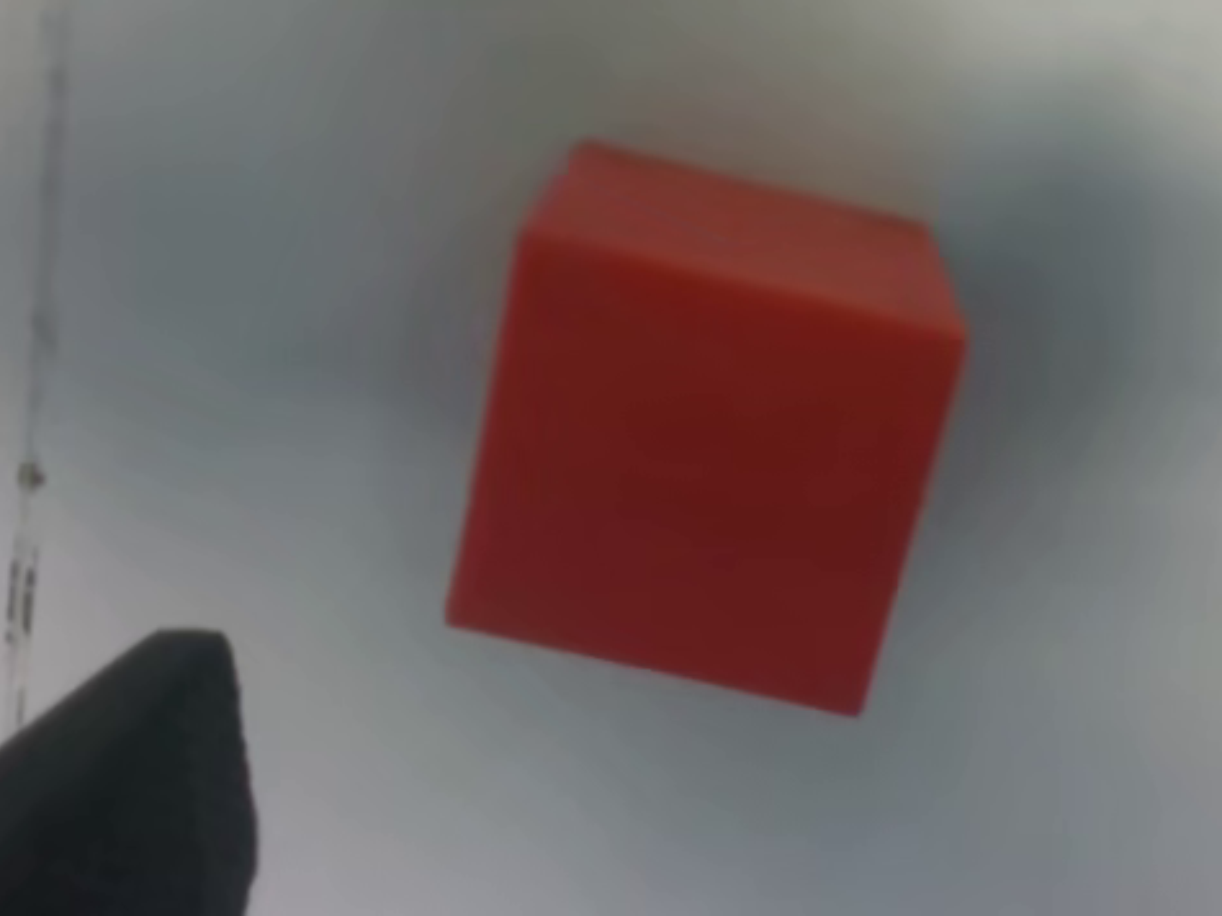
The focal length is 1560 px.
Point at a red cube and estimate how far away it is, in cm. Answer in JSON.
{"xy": [711, 425], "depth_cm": 14.4}
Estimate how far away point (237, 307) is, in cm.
17.9
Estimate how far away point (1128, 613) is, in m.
0.18
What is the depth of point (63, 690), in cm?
19.9
